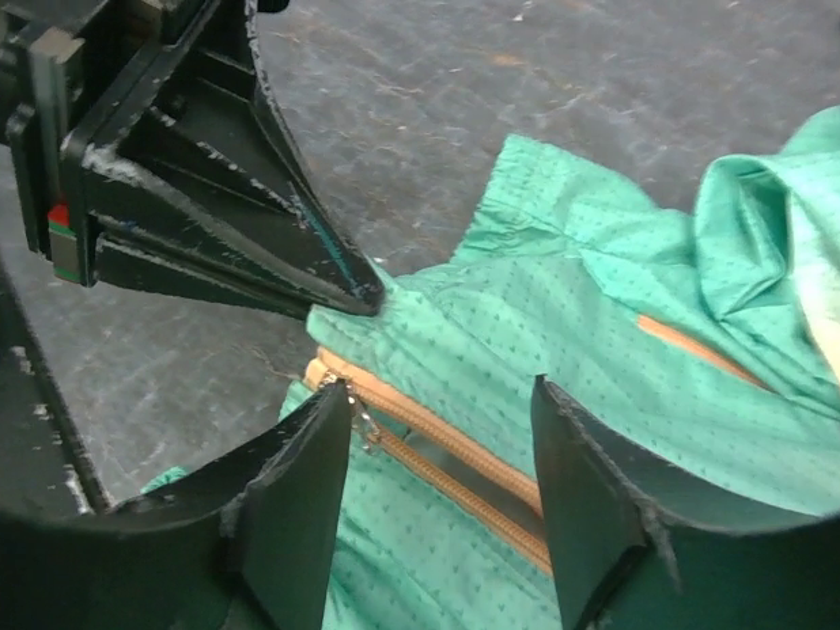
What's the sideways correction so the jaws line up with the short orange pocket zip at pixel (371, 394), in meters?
Left by 0.020 m.

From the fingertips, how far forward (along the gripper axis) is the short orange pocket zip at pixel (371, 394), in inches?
0.4 in.

